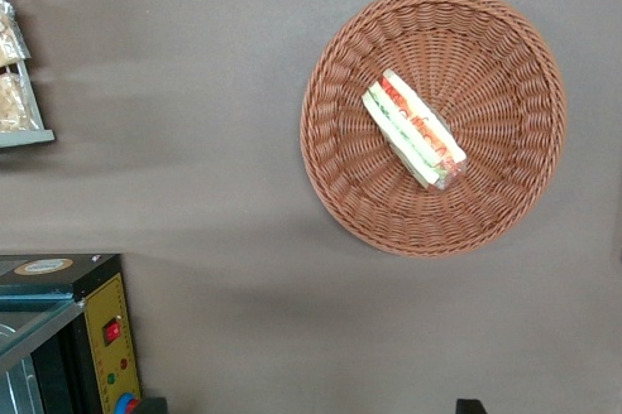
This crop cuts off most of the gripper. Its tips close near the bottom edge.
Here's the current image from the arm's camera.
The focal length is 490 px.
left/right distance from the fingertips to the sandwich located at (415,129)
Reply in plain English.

8.0 cm right, approximately.

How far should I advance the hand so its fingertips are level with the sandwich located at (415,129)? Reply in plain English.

About 37.0 cm, forward only.

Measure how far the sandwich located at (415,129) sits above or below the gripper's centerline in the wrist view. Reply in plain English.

Looks like 11.8 cm up.

